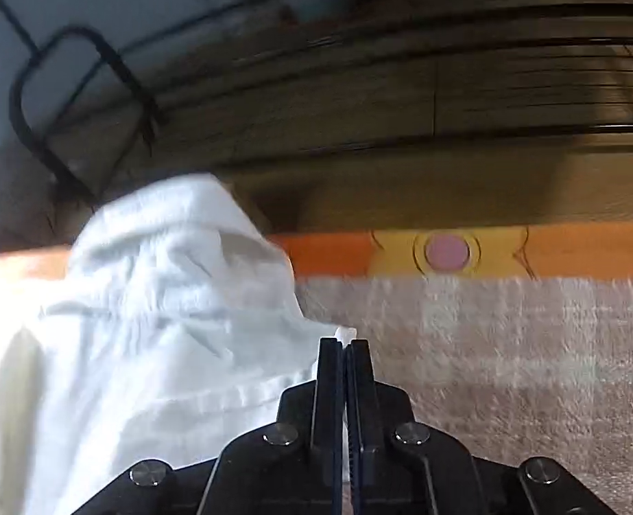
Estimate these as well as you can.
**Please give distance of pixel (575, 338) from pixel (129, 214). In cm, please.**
Around 19.0 centimetres.

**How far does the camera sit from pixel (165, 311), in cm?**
Around 16.0 centimetres.

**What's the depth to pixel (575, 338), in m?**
Around 0.115 metres.

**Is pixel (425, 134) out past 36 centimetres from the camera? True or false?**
True.

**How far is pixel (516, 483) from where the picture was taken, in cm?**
Around 6.5 centimetres.

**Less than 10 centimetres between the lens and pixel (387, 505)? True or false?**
True.

